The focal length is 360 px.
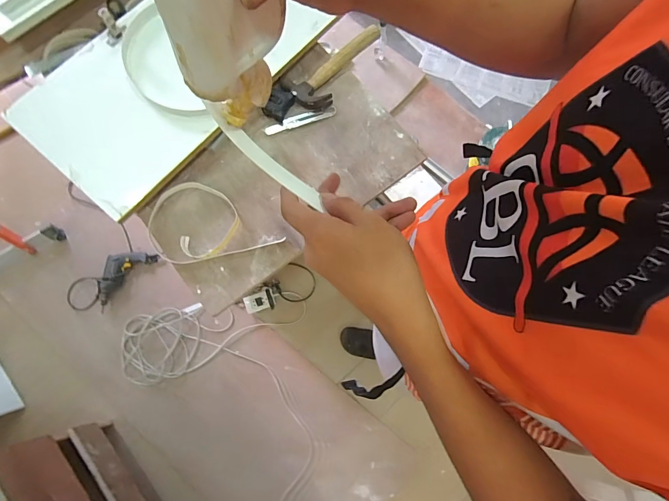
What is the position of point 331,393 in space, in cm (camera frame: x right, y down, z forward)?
(-1.3, 56.2, 141.1)

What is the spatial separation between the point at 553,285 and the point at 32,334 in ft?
6.036

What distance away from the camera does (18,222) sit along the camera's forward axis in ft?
5.313

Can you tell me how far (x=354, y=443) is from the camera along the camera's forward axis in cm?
136.7

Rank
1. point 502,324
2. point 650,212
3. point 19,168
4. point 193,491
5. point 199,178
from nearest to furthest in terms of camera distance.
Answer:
point 650,212, point 502,324, point 199,178, point 193,491, point 19,168

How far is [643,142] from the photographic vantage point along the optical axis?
19.9 cm

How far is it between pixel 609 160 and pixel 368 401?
136.9cm

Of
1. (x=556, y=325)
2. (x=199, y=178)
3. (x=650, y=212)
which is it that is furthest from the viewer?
(x=199, y=178)

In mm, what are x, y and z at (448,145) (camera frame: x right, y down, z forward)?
(533, -488, 1680)

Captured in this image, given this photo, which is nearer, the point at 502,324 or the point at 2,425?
the point at 502,324

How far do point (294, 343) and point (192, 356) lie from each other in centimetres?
40.8

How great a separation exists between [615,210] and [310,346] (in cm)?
135.6

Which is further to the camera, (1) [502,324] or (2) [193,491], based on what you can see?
(2) [193,491]

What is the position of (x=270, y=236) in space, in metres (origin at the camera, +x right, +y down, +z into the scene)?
(-0.141, -0.030, 0.793)

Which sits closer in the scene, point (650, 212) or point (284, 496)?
point (650, 212)

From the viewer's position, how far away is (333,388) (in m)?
1.421

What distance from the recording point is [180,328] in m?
1.455

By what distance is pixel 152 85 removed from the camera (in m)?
0.891

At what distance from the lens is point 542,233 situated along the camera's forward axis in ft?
0.812

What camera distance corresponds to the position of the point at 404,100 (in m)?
1.730

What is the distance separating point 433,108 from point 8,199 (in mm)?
1993

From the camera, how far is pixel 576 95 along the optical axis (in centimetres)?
26.4

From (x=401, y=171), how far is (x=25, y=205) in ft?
5.820
